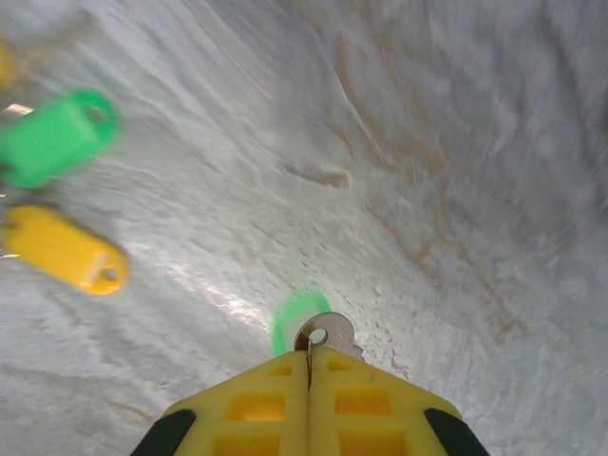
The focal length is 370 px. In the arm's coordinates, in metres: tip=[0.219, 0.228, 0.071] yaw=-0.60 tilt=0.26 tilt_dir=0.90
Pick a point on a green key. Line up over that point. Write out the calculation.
Green key: pixel (57, 134)
Where the gripper would land: (305, 288)
Offset right in the image ~ -0.089 m
Offset up in the image ~ 0.063 m
Image right, in the arm's axes = (cos(yaw), sin(yaw)) = (cos(-0.60), sin(-0.60)) = (0.825, -0.565)
Image up, in the arm's axes = (-sin(yaw), cos(yaw)) = (0.565, 0.825)
Move = offset right * image right + offset up * image up = -0.089 * (0.825, -0.565) + 0.063 * (0.565, 0.825) = (-0.038, 0.102) m
Target = tip + move = (0.219, 0.228) + (-0.038, 0.102) = (0.181, 0.330) m
Length of the move = sqrt((-0.038)**2 + 0.102**2) = 0.109 m
Lined up before moving (within 0.02 m)? 0.109 >= 0.02, so no
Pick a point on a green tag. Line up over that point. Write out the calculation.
Green tag: pixel (294, 318)
Where the gripper would land: (305, 288)
Offset right in the image ~ -0.005 m
Offset up in the image ~ -0.013 m
Image right, in the arm's axes = (cos(yaw), sin(yaw)) = (cos(-0.60), sin(-0.60)) = (0.825, -0.565)
Image up, in the arm's axes = (-sin(yaw), cos(yaw)) = (0.565, 0.825)
Move = offset right * image right + offset up * image up = -0.005 * (0.825, -0.565) + (-0.013) * (0.565, 0.825) = (-0.011, -0.008) m
Target = tip + move = (0.219, 0.228) + (-0.011, -0.008) = (0.208, 0.220) m
Length of the move = sqrt((-0.011)**2 + (-0.008)**2) = 0.014 m
Lined up before moving (within 0.02 m)? 0.014 < 0.02, so yes
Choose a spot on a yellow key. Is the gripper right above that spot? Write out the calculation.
Yellow key: pixel (63, 249)
Where the gripper would land: (305, 288)
Offset right in the image ~ -0.093 m
Offset up in the image ~ 0.020 m
Image right, in the arm's axes = (cos(yaw), sin(yaw)) = (cos(-0.60), sin(-0.60)) = (0.825, -0.565)
Image up, in the arm's axes = (-sin(yaw), cos(yaw)) = (0.565, 0.825)
Move = offset right * image right + offset up * image up = -0.093 * (0.825, -0.565) + 0.020 * (0.565, 0.825) = (-0.065, 0.069) m
Target = tip + move = (0.219, 0.228) + (-0.065, 0.069) = (0.154, 0.297) m
Length of the move = sqrt((-0.065)**2 + 0.069**2) = 0.095 m
Lined up (within 0.02 m)? 0.095 >= 0.02, so no
